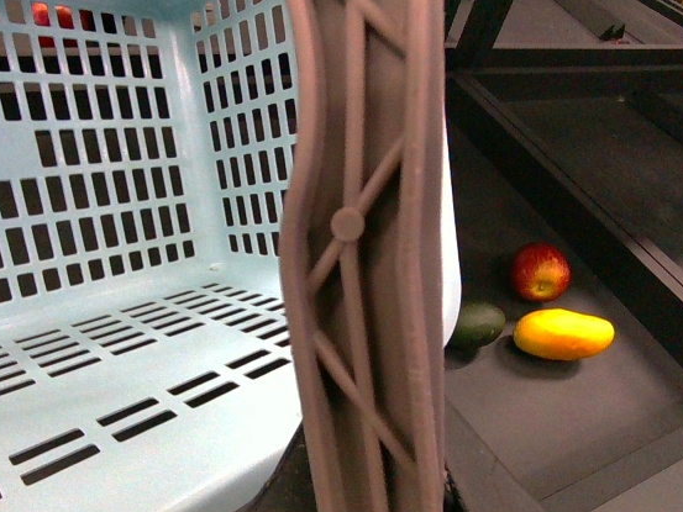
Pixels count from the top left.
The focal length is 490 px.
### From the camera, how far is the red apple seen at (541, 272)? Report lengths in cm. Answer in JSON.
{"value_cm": 68.9}

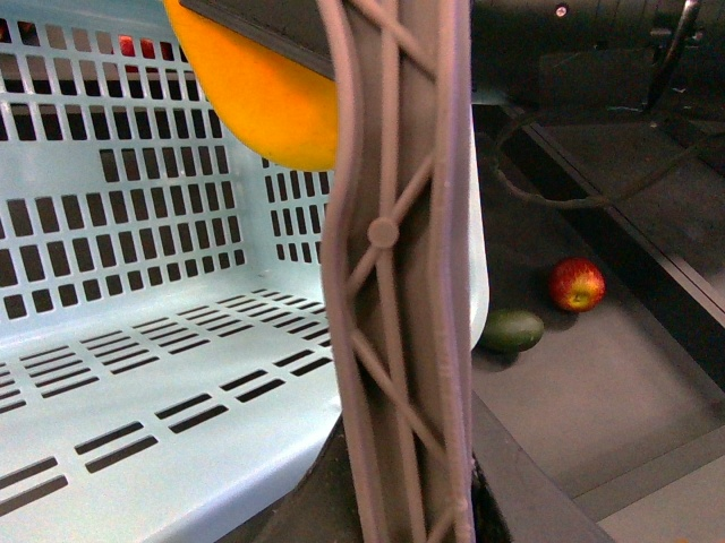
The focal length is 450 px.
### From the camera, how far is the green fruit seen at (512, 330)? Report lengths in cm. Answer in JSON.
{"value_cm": 60.8}

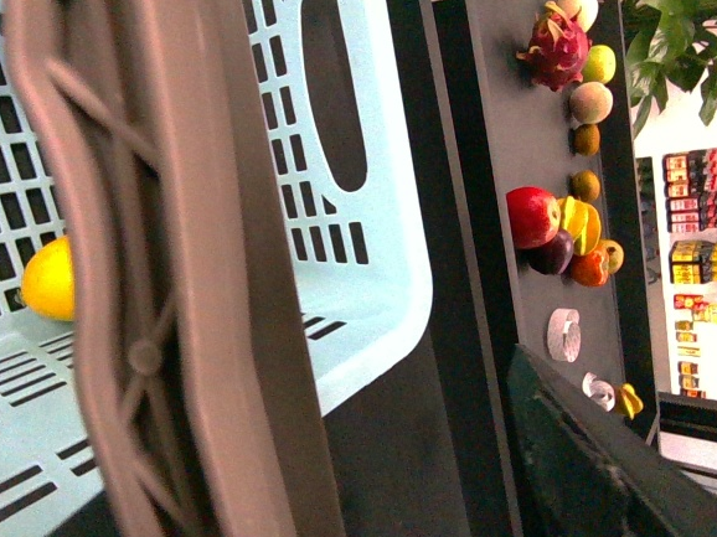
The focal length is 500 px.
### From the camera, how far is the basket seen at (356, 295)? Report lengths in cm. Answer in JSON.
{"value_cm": 30.3}

